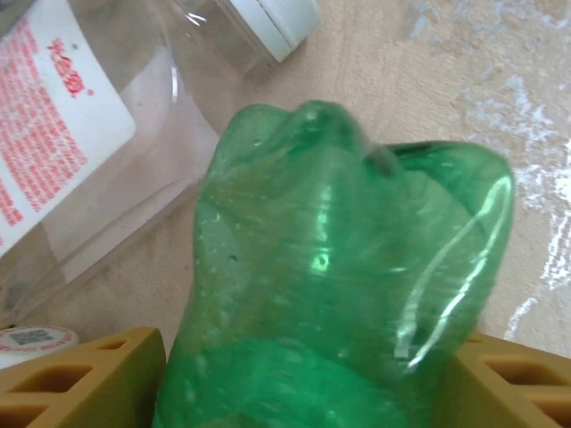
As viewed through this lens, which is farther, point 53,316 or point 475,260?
point 53,316

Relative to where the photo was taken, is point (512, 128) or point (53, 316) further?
point (53, 316)

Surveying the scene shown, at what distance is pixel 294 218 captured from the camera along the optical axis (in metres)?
0.068

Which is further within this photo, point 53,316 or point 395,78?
point 53,316

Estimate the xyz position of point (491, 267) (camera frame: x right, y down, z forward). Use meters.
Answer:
(0.040, 0.011, 0.066)

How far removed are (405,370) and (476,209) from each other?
33mm

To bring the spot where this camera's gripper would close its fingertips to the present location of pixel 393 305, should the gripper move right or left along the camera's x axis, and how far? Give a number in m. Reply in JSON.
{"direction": "right", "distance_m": 0.020}

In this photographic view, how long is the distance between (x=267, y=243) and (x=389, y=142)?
56 millimetres

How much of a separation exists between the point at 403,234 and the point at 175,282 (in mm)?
93

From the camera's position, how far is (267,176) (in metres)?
0.074

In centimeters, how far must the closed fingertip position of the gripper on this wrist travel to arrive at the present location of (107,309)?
8.7

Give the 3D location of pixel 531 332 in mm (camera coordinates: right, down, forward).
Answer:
(66, 32, 91)

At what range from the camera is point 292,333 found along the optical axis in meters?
0.064

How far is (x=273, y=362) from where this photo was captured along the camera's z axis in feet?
0.207

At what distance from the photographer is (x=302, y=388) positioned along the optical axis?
62 millimetres

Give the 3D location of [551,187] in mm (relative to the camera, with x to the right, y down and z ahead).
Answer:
(70, -6, 89)

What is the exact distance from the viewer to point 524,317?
0.091 metres

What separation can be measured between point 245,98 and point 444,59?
0.204 ft

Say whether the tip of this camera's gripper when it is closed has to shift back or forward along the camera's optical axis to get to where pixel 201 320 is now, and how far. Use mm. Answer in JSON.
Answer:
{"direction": "back", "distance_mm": 24}

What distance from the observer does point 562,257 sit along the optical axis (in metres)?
0.089

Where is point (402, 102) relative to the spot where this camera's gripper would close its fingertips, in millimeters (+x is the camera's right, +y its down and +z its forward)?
(35, -66, 9)

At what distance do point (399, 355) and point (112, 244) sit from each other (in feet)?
0.376

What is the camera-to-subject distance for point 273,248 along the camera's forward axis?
0.068 meters

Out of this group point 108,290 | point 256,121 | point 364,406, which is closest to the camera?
point 364,406

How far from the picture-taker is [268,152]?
7.6 centimetres

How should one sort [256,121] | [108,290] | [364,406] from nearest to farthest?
1. [364,406]
2. [256,121]
3. [108,290]
